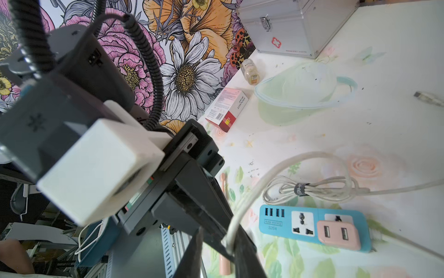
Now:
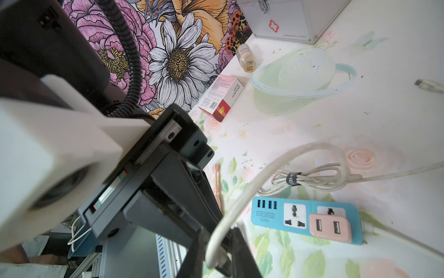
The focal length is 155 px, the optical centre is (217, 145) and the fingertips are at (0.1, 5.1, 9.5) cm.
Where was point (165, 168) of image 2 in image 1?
[186, 173]
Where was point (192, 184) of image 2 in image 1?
[209, 186]
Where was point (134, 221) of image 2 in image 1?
[160, 220]
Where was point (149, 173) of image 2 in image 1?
[173, 177]
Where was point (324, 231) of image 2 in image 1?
[332, 237]
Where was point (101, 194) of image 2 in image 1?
[131, 197]
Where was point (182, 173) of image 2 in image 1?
[202, 177]
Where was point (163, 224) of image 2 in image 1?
[185, 222]
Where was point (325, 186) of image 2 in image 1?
[333, 197]
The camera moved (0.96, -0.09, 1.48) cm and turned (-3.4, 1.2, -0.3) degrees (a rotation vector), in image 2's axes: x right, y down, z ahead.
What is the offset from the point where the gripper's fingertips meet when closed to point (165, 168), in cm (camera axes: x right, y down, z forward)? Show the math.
Same point in image 1: (186, 173)
Lens distortion: small
Without the rotation = (186, 173) rotated by (3.4, -1.2, 0.3) degrees = (183, 164)
Parallax in x = 183 − 165 = 18 px
Pixels from centre = 183 − 217 = -34 px
Depth = (focal length × move right − pixels from centre × move ahead) / parallax = (155 × 0.96 − (-34) × 1.48) / 18 = (148.8 − (-50.32)) / 18 = 199.12 / 18 = 11.1 cm
Right of the camera = (x − centre x) × depth / focal length = (165 − 217) × 11.1 / 155 = -3.7 cm
Down from the camera = (y − centre y) × depth / focal length = (168 − 145) × 11.1 / 155 = 1.6 cm
From the fingertips = (right, down, depth) − fingertips = (-3.7, 1.6, 11.1) − (0.1, 5.1, 9.5) = (-3.8, -3.5, 1.6) cm
Between the fingers? no
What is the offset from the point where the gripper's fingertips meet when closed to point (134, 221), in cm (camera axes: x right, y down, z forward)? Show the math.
Same point in image 1: (160, 220)
Lens distortion: small
Without the rotation = (160, 220) rotated by (3.4, -1.2, 0.3) degrees = (157, 209)
Parallax in x = 157 − 134 = 23 px
Pixels from centre = 157 − 217 = -60 px
Depth = (focal length × move right − pixels from centre × move ahead) / parallax = (155 × 0.96 − (-60) × 1.48) / 23 = (148.8 − (-88.8)) / 23 = 237.6 / 23 = 10.3 cm
Right of the camera ≈ -5.5 cm
Down from the camera ≈ 4.7 cm
From the fingertips = (right, down, depth) − fingertips = (-5.5, 4.7, 10.3) − (0.1, 5.1, 9.5) = (-5.6, -0.4, 0.8) cm
Between the fingers? no
